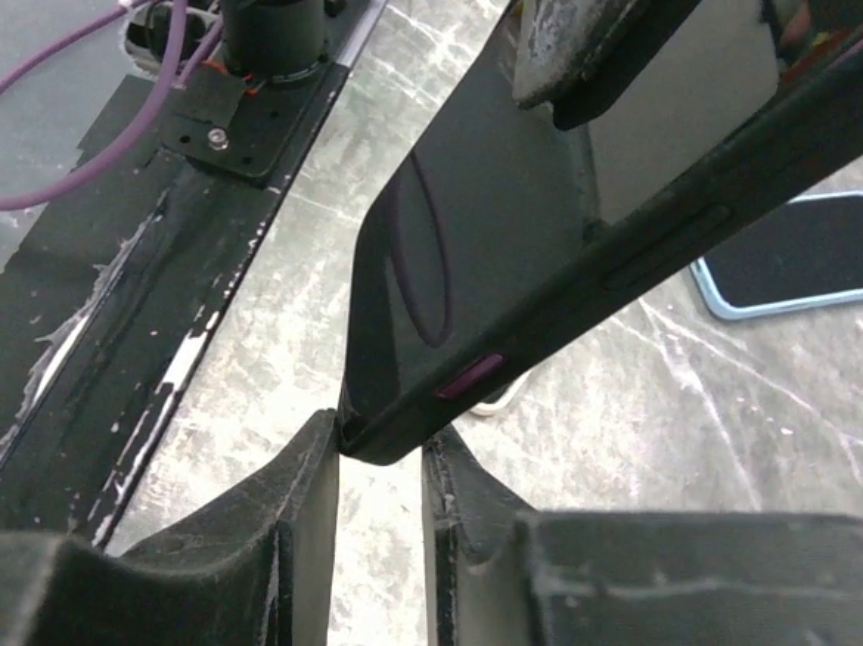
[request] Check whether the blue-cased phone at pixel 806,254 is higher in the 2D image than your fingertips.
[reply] Yes
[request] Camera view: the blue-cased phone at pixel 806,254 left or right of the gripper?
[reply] right
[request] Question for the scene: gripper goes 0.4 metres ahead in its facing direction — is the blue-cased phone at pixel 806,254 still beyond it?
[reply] No
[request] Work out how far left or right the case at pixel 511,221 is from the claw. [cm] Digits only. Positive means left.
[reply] -2.2
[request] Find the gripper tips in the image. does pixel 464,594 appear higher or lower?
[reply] Lower
